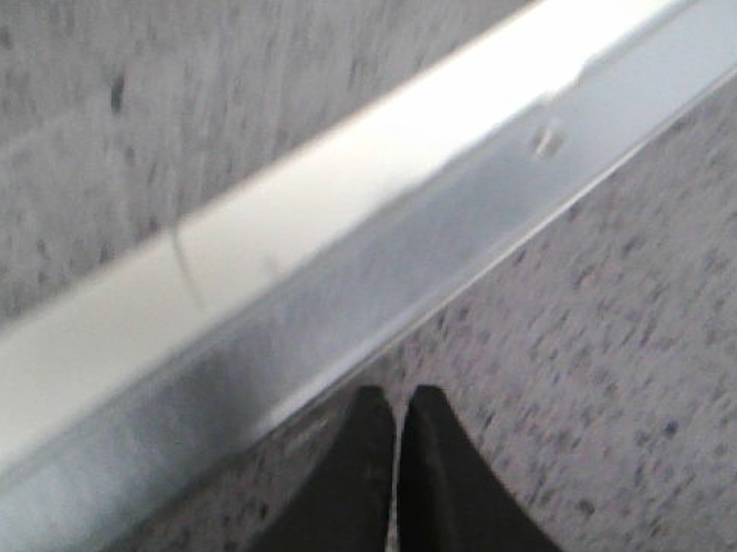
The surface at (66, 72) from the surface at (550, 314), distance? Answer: About 13.0 cm
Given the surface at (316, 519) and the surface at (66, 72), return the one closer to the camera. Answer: The surface at (316, 519)
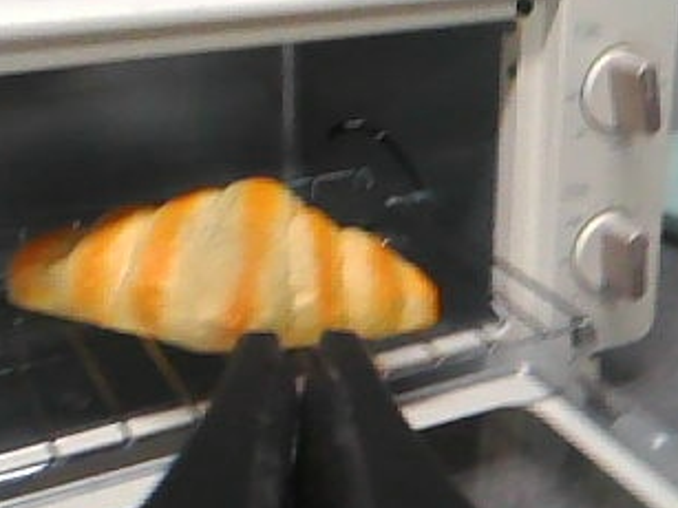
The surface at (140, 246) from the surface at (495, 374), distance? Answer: About 15.7 cm
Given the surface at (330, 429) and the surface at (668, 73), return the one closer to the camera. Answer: The surface at (330, 429)
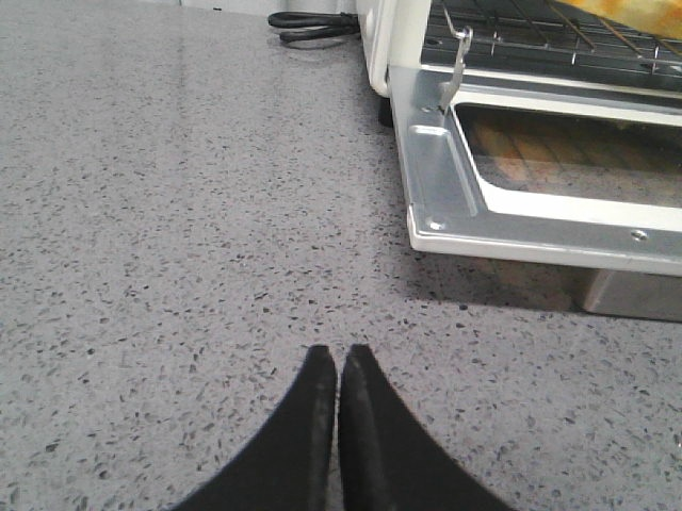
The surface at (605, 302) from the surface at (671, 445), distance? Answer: About 5.5 cm
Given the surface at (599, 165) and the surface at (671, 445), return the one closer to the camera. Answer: The surface at (671, 445)
